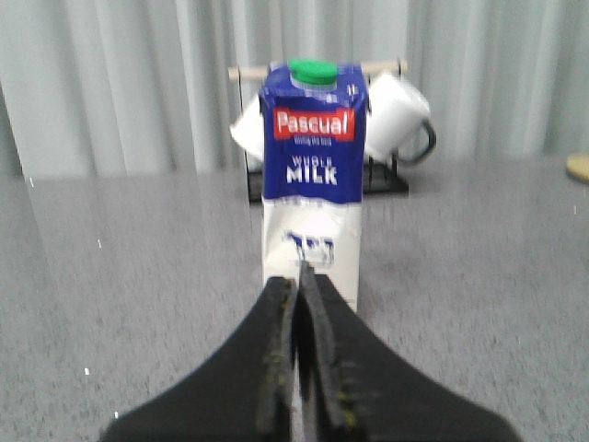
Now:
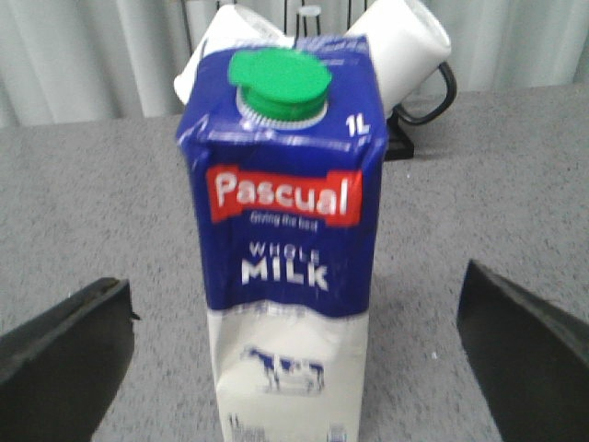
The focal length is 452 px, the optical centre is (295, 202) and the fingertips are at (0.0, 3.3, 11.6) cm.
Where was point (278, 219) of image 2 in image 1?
[309, 139]
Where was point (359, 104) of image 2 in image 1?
[352, 81]
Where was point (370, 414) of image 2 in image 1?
[366, 313]
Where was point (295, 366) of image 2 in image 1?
[316, 243]
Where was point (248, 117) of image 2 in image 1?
[296, 85]
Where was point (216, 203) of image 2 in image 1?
[277, 129]
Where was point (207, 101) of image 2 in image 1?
[275, 80]
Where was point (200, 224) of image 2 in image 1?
[267, 142]
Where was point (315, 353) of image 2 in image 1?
[328, 232]
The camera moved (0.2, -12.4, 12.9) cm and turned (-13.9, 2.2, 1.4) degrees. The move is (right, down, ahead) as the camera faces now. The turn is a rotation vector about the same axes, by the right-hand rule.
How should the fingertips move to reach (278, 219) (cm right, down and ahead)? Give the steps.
Match in image 1: (309, 139)
Lens distortion: small
Corrected for the turn = (309, 139) rotated by (13.9, -2.2, -1.4) degrees = (289, 21)
Parallax in y = 21 - 219 = -198 px
Pixels from centre = 21 - 202 = -181 px
Depth = (focal length × move down - pixels from centre × move ahead) / parallax = (452 × (-12.4) - (-181) × 12.9) / (-198) = (-5604.8 - (-2334.9)) / (-198) = -3269.9 / (-198) = 16.5 cm
Right of the camera = (x - centre x) × depth / focal length = (278 - 295) × 16.5 / 452 = -0.6 cm
Down from the camera = (y - centre y) × depth / focal length = (219 - 202) × 16.5 / 452 = 0.6 cm
From the fingertips = (right, down, depth) - fingertips = (-0.6, 0.6, 16.5) - (0.0, 3.3, 11.6) = (-0.6, -2.7, 4.9) cm
Between the fingers? no
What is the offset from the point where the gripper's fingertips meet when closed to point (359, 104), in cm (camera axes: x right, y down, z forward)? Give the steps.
Match in image 1: (352, 81)
Lens distortion: small
Corrected for the turn = (352, 81) rotated by (13.9, -2.2, -1.4) degrees = (335, -48)
Parallax in y = -48 - 104 = -152 px
Pixels from centre = -48 - 202 = -250 px
Depth = (focal length × move down - pixels from centre × move ahead) / parallax = (452 × (-12.4) - (-250) × 12.9) / (-152) = (-5604.8 - (-3225)) / (-152) = -2379.8 / (-152) = 15.7 cm
Right of the camera = (x - centre x) × depth / focal length = (359 - 295) × 15.7 / 452 = 2.2 cm
Down from the camera = (y - centre y) × depth / focal length = (104 - 202) × 15.7 / 452 = -3.4 cm
From the fingertips = (right, down, depth) - fingertips = (2.2, -3.4, 15.7) - (0.0, 3.3, 11.6) = (2.2, -6.7, 4.1) cm
Between the fingers? no
